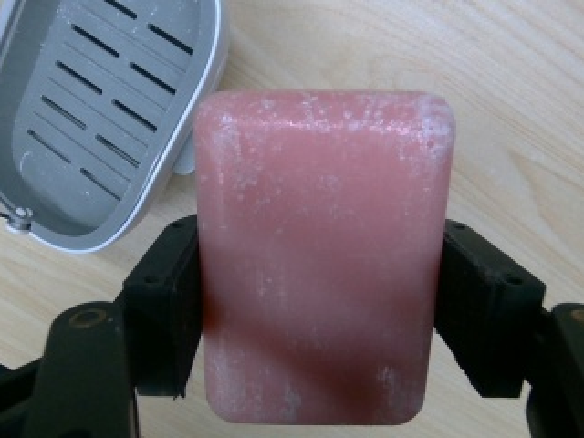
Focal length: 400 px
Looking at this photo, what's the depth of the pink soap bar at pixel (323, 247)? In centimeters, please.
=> 7.9cm.
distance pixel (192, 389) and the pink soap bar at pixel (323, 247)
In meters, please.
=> 0.199m.
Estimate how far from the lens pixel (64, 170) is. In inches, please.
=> 6.6in.
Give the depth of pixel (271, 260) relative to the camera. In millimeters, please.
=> 80mm.
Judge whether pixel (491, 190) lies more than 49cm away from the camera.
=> No.
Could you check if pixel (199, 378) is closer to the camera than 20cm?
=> No.
